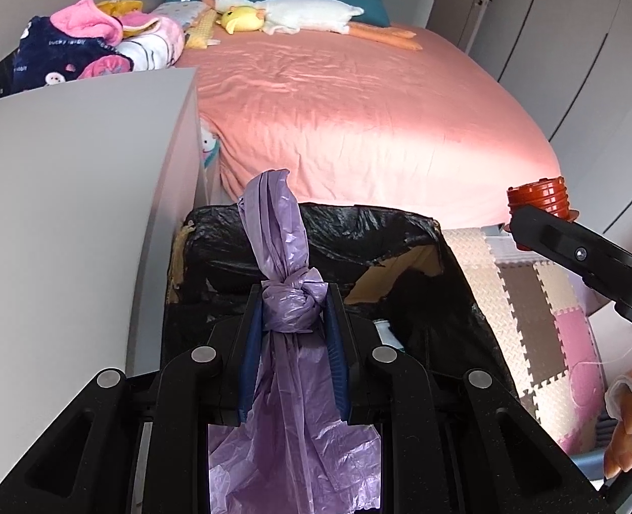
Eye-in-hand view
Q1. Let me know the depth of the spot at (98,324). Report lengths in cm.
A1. Close to 16.7 centimetres.

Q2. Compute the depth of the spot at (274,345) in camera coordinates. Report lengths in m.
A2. About 0.112 metres from the camera.

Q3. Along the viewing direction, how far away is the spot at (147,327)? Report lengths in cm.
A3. Close to 20.9 centimetres.

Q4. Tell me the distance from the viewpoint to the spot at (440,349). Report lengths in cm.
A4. I'd estimate 37.1 centimetres.

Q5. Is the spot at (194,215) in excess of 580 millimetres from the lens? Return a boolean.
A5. false

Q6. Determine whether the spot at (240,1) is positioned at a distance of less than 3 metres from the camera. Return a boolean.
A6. true

